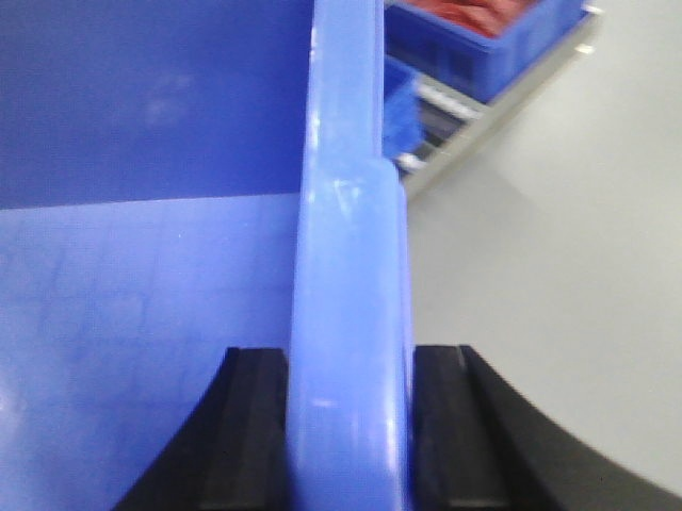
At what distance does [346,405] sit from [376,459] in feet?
0.033

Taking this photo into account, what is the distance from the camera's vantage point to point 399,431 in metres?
0.090

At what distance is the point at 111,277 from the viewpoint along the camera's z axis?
30.1cm

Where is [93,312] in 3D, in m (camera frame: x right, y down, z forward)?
(-0.136, 0.041, 0.293)

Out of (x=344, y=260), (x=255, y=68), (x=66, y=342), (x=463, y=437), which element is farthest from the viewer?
(x=66, y=342)

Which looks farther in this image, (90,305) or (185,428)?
(90,305)

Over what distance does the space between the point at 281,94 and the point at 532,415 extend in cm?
21.4

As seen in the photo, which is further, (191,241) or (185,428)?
(191,241)

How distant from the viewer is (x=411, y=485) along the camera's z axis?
0.088 m

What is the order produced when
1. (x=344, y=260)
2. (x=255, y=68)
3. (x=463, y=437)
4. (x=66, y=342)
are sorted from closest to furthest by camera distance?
(x=463, y=437)
(x=344, y=260)
(x=255, y=68)
(x=66, y=342)

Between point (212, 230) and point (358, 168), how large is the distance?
0.217 meters

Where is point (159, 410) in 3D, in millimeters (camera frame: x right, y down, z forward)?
(-92, 88, 270)

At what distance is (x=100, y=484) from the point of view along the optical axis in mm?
252

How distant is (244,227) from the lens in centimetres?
32.6

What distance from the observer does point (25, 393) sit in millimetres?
277

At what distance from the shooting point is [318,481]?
8.4cm

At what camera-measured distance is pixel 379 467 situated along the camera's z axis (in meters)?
0.086

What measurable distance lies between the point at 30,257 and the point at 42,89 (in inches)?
4.29

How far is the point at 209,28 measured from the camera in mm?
250

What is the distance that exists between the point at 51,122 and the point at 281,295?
0.160m

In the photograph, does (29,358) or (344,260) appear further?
(29,358)

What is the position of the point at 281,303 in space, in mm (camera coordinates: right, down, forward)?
(-37, 42, 333)

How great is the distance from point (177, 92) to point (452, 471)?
195mm
